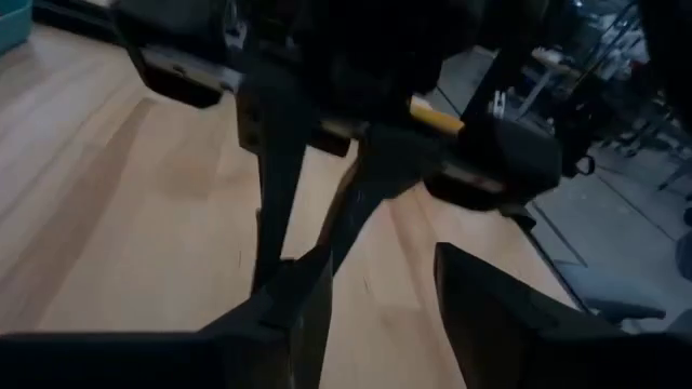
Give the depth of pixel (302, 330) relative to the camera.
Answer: about 6.7 centimetres
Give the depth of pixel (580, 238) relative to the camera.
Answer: about 252.0 centimetres
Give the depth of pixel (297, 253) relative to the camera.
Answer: about 28.7 centimetres
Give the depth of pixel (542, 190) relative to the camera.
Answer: about 14.7 centimetres
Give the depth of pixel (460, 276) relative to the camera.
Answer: about 8.4 centimetres
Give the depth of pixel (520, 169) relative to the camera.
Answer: about 14.2 centimetres
